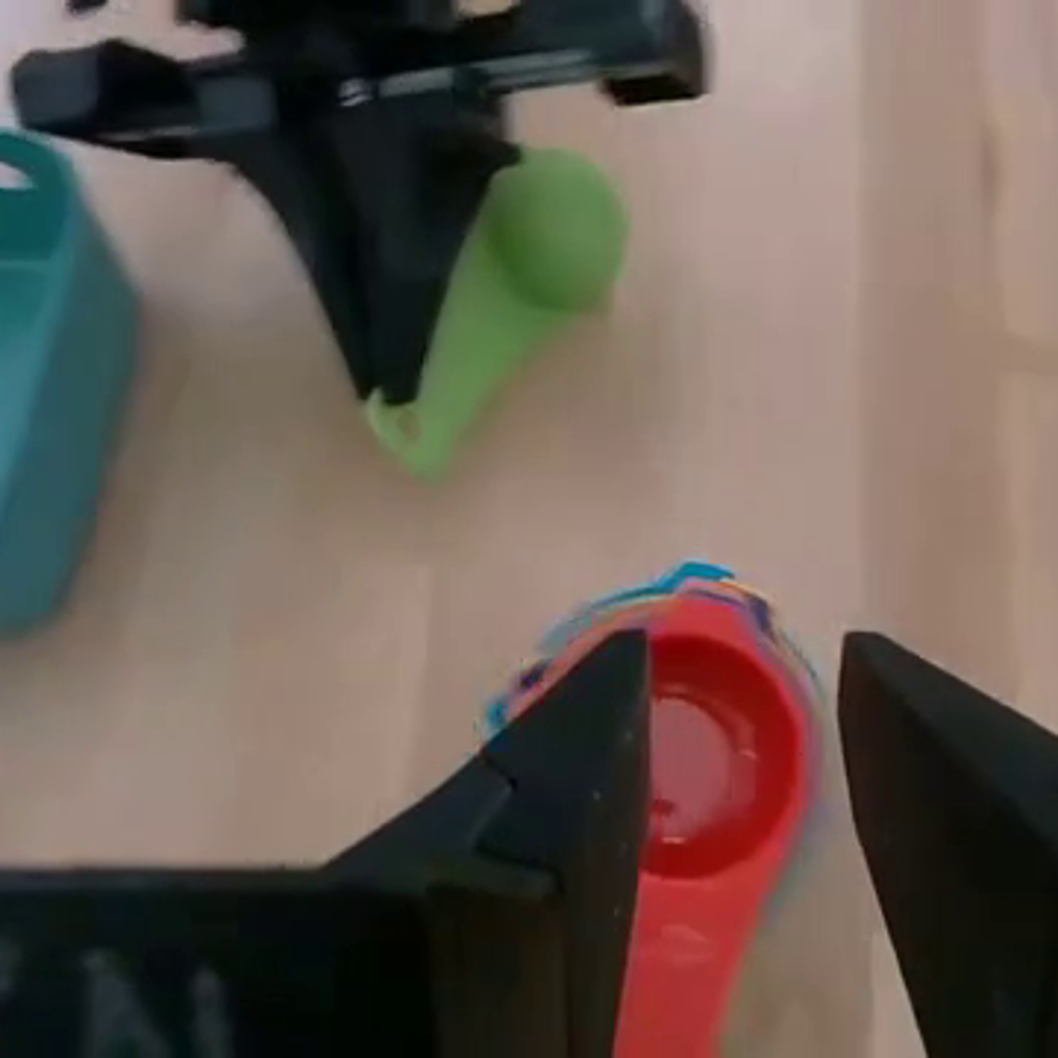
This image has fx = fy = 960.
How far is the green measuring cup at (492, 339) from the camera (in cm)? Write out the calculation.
True size ~ 11.7 cm
Edges: (417, 475), (592, 162)
Apparent size = sqrt((592 - 417)**2 + (475 - 162)**2) = 359 px
Depth = focal length * true size / apparent size = 960 * 11.7 / 359 = 31.3 cm
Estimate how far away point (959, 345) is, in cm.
33.9
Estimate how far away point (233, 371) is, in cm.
32.6
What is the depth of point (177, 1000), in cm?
3.5
